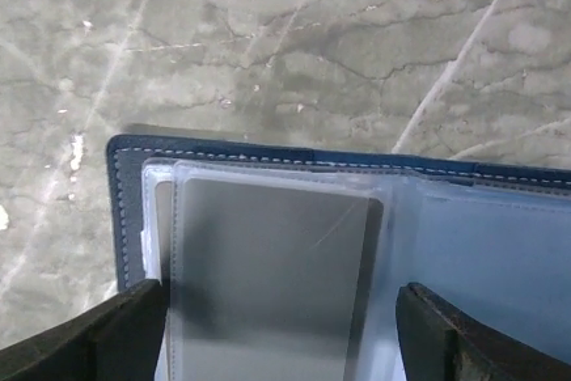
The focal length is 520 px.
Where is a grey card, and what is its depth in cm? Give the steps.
Position in the image: (274, 263)
Endpoints: (173, 300), (363, 318)
Size in pixels = √((363 - 173)² + (318 - 300)²) = 191 px
Real size ≈ 5.7 cm
Distance from the camera = focal length · real size / size in pixels = 520 · 5.7 / 191 = 15.5 cm
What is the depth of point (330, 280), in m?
0.148
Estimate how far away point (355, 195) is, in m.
0.139
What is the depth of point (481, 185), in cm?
13.8
